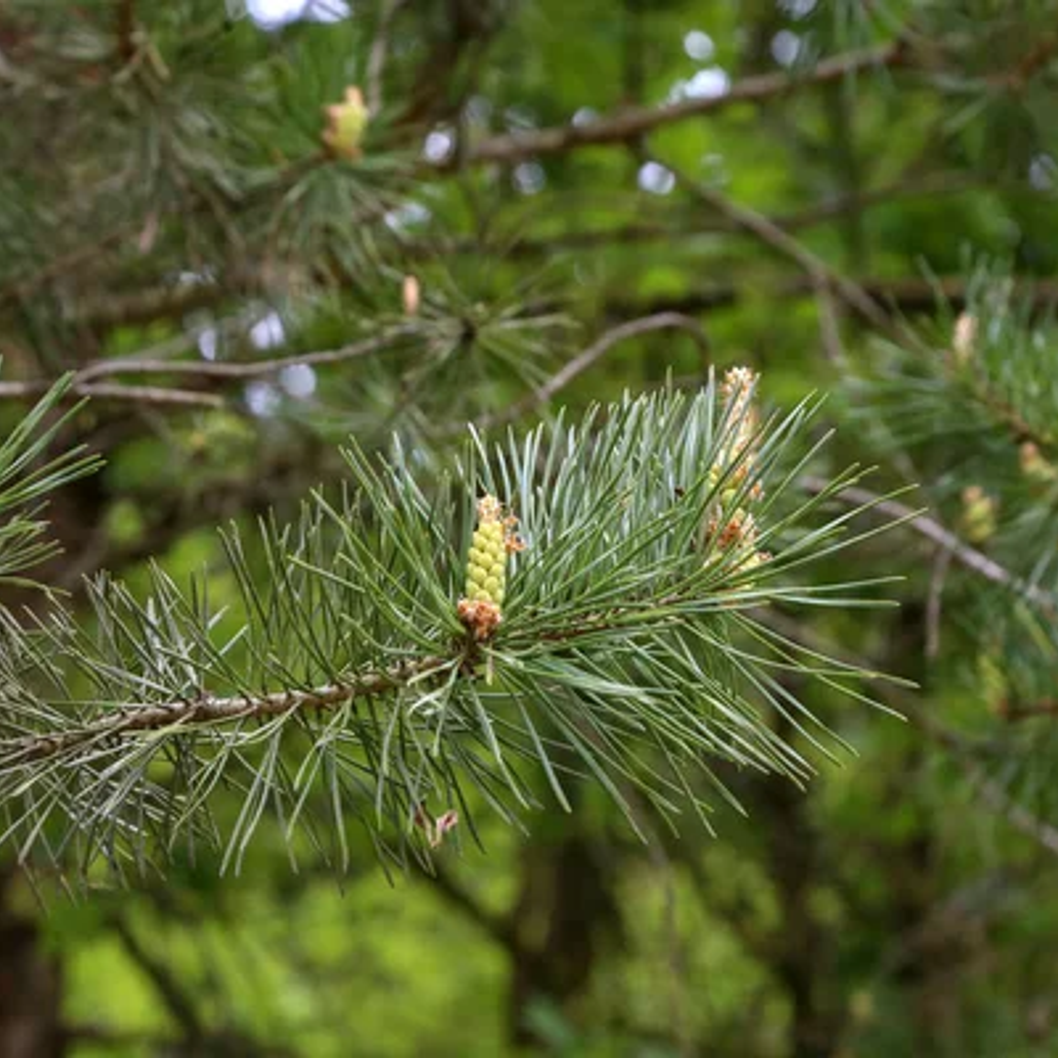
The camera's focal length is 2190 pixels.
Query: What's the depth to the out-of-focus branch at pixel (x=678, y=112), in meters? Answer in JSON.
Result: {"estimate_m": 0.754}
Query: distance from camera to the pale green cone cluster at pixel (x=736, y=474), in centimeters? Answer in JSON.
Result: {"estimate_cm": 43.8}
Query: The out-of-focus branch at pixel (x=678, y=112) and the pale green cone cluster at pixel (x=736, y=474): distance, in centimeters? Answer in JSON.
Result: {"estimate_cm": 34.3}
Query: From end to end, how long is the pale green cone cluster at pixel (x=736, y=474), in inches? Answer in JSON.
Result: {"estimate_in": 1.5}
